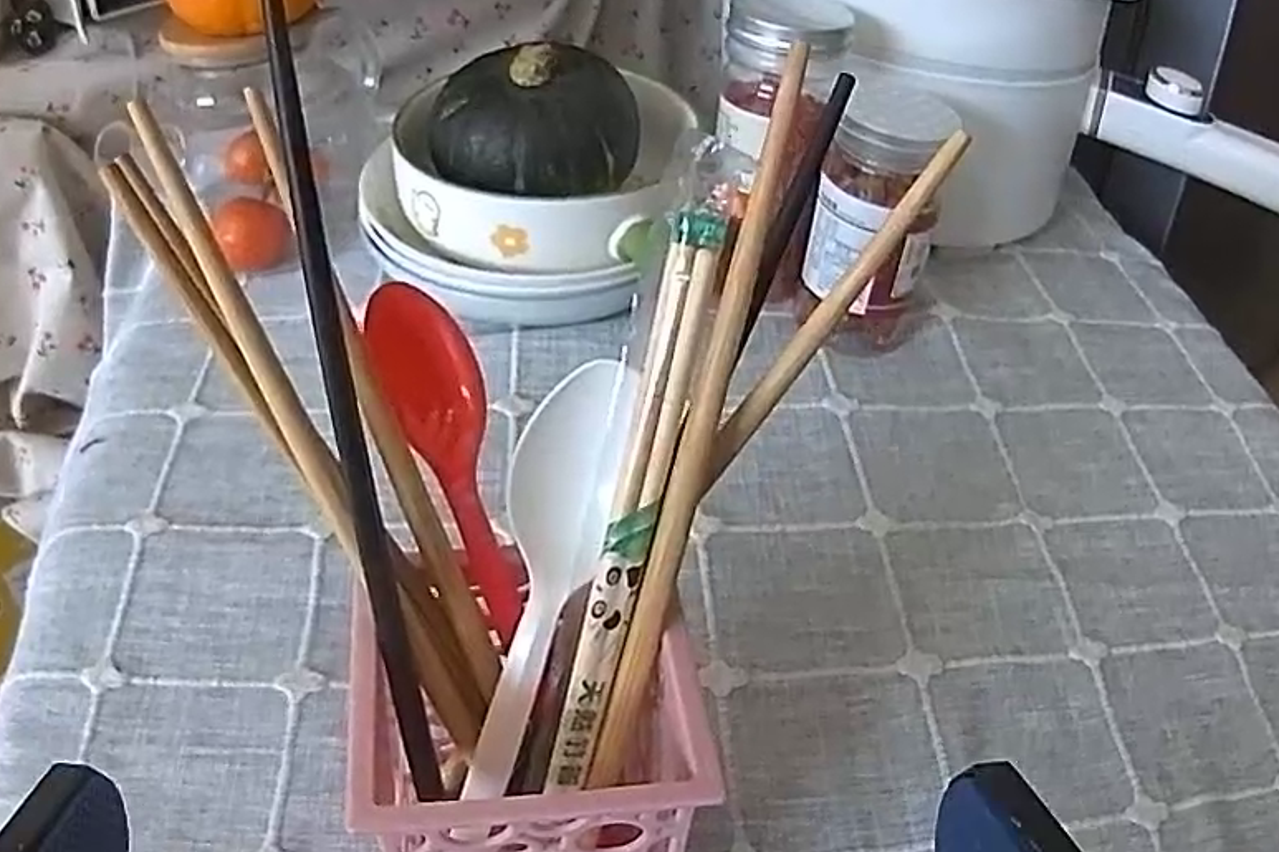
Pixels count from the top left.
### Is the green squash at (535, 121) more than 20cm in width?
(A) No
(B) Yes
A

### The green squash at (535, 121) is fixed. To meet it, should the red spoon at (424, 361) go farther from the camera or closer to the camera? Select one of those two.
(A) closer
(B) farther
B

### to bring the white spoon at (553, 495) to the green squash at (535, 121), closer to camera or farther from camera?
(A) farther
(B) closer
A

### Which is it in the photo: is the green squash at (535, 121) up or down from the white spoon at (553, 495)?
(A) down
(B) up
B

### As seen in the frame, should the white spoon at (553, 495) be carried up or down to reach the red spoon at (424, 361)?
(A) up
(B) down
A

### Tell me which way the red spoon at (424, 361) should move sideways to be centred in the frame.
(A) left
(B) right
B

